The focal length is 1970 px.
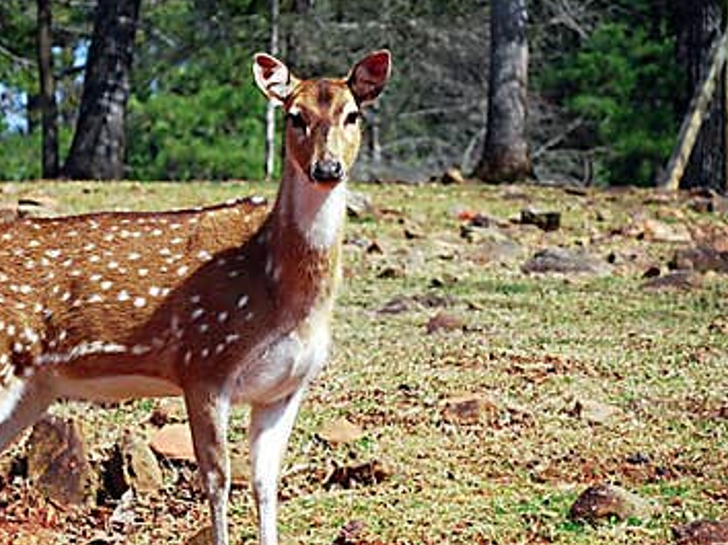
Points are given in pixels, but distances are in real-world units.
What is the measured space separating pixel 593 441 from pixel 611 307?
3.78 meters

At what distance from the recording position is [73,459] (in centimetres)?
888

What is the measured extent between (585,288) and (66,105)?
1261 inches

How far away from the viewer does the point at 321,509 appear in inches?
333

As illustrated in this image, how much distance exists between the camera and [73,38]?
4302cm

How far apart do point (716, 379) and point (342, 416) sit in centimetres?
207

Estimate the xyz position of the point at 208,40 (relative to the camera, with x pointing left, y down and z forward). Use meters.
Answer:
(3.45, -5.15, 43.62)

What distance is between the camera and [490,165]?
70.2 ft

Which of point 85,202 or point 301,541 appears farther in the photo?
point 85,202

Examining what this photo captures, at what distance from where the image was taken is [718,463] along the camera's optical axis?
8778 mm

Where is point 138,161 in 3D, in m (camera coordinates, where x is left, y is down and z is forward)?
(5.24, -2.59, 45.66)

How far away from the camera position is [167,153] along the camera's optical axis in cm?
4459

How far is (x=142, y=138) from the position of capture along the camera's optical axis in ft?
149

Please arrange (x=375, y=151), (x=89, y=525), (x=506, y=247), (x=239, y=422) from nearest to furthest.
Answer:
(x=89, y=525) < (x=239, y=422) < (x=506, y=247) < (x=375, y=151)

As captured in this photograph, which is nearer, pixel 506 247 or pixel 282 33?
pixel 506 247

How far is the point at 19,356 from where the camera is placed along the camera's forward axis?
7.17m

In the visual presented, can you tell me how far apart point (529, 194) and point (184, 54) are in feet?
88.5

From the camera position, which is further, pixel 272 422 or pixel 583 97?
pixel 583 97

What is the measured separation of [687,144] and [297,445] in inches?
457

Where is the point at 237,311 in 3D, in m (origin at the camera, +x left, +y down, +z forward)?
(0.46, 0.14, 7.09)

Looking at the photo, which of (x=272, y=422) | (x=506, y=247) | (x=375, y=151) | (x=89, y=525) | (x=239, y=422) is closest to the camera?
(x=272, y=422)

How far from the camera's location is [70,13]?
136 feet

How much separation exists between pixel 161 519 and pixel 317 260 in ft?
6.63
